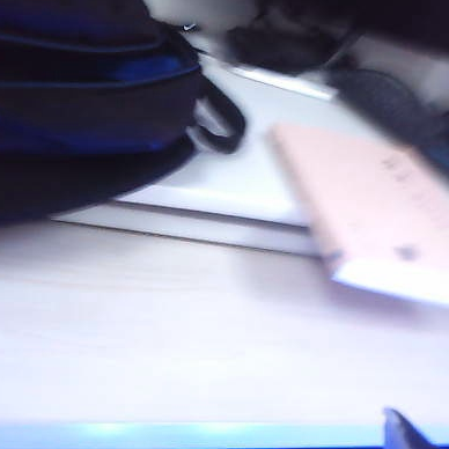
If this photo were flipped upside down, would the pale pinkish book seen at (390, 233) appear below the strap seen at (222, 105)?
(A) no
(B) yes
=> A
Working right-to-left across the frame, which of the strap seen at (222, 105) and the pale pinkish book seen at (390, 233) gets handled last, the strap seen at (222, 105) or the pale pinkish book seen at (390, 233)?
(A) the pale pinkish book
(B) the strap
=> B
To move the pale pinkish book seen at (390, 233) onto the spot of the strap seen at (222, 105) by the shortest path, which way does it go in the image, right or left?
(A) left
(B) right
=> A
